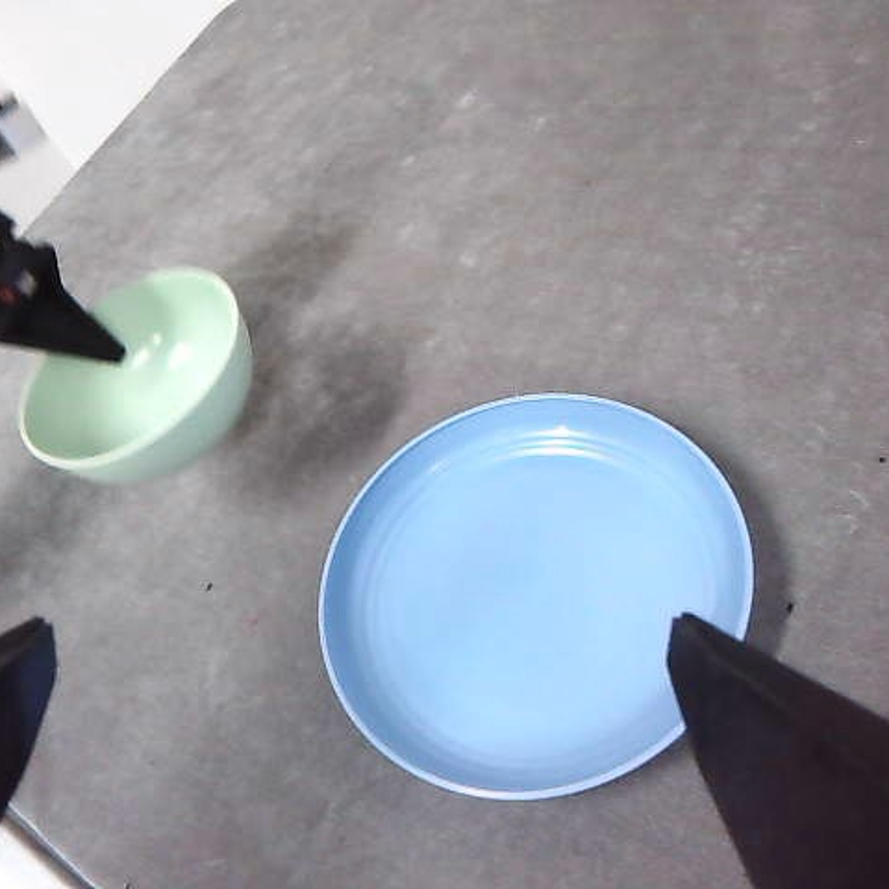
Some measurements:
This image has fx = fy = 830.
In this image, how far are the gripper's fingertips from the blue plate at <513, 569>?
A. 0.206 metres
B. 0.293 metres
B

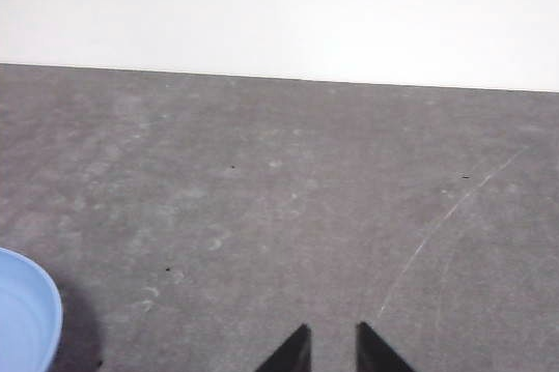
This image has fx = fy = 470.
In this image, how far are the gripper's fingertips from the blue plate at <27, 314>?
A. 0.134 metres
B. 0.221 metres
B

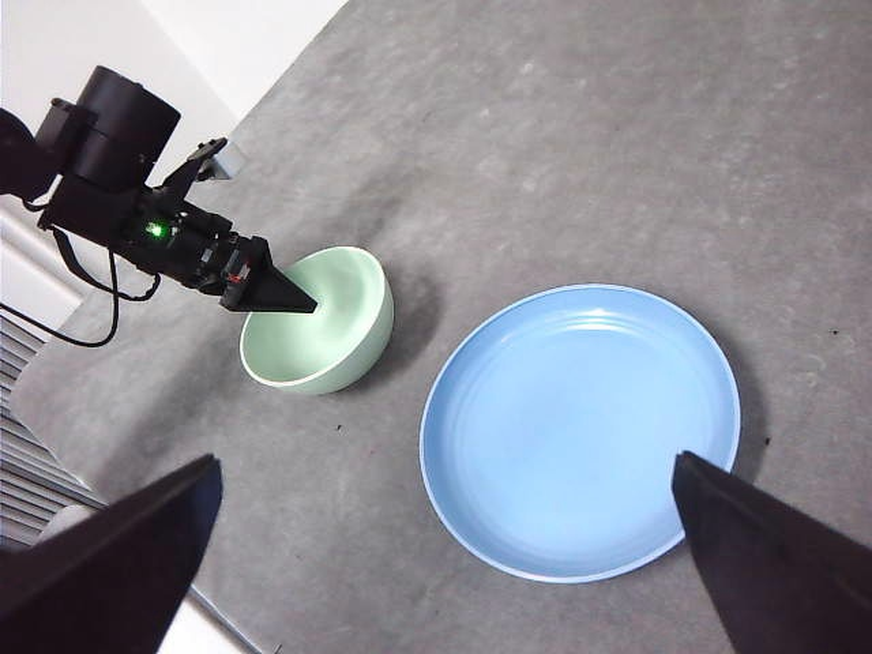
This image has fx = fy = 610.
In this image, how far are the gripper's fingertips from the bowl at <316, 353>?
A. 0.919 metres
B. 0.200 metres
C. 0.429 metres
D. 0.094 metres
C

